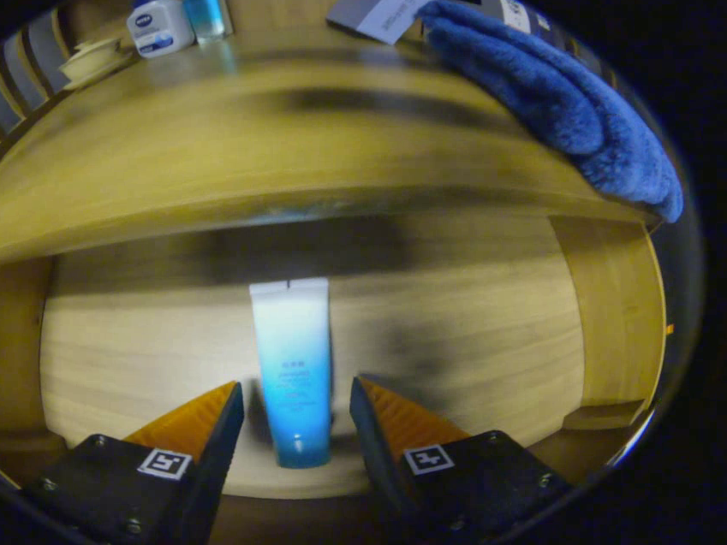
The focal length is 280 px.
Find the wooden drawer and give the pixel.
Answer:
[609,305]

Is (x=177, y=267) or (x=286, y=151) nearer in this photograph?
(x=286, y=151)

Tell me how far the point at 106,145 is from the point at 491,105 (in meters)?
0.187

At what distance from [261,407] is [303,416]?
1.76 inches

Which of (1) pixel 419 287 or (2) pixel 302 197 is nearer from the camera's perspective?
(2) pixel 302 197

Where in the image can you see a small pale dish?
(95, 57)

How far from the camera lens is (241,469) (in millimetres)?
128

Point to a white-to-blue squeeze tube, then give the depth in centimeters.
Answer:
(292,370), 13.1 centimeters

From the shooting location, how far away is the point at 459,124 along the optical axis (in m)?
0.094

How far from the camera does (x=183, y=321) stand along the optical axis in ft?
0.517

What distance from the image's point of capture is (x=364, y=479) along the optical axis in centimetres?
13.9

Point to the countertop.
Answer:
(258, 168)

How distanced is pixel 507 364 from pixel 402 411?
0.393ft

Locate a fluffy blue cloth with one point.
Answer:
(557, 100)

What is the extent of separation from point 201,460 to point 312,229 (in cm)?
17.6

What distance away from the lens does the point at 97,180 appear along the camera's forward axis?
2.43 inches

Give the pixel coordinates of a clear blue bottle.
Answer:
(202, 2)

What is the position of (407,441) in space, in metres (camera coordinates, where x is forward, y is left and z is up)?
(0.082, -0.020, -0.067)

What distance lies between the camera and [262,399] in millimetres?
151

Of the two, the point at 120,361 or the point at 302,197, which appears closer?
the point at 302,197

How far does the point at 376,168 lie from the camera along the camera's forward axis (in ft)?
0.245

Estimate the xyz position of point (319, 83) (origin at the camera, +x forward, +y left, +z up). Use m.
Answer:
(0.097, 0.013, 0.097)

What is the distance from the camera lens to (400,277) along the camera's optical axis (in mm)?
195
